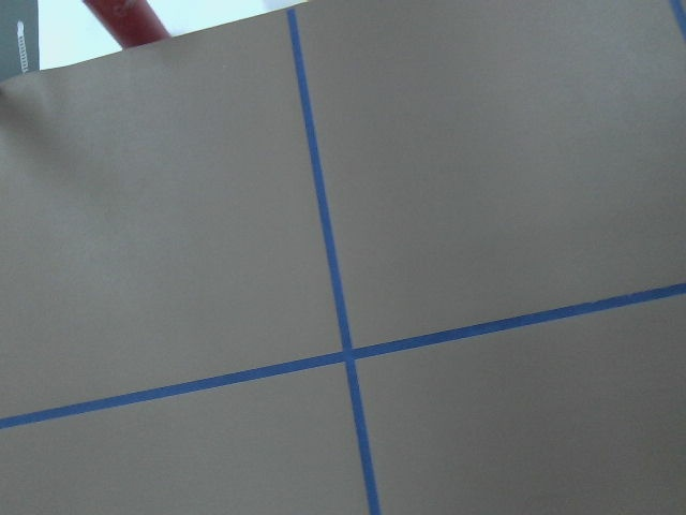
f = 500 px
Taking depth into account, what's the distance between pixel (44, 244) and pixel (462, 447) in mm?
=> 432 mm
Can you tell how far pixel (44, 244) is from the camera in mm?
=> 479 mm
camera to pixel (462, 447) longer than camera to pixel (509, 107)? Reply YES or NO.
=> NO
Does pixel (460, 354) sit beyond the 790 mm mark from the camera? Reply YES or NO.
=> NO
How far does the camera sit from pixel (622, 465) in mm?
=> 441 mm
